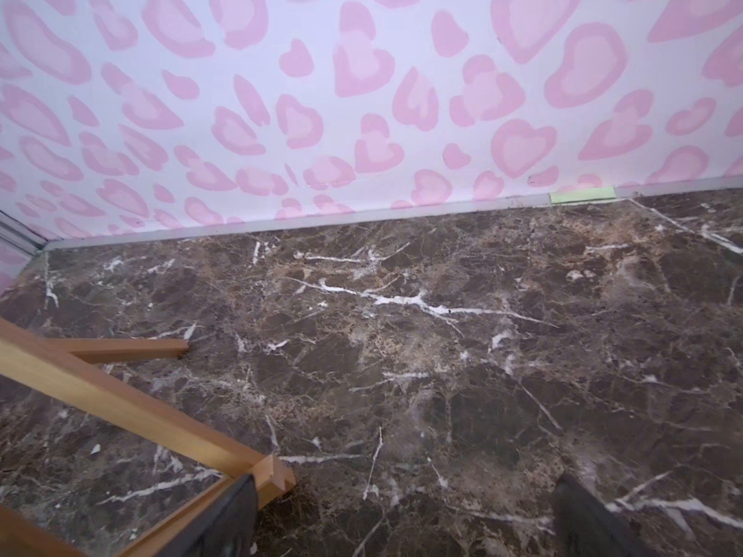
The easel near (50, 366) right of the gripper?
No.
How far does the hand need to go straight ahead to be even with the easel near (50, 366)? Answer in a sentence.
Only counting the approach direction, the easel near (50, 366) is forward of the fingertip plane by 3.0 in.
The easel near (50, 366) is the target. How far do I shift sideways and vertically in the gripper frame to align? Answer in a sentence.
Aligning the claw with the easel near (50, 366) in gripper coordinates takes 8.0 in to the left and 1.3 in down.
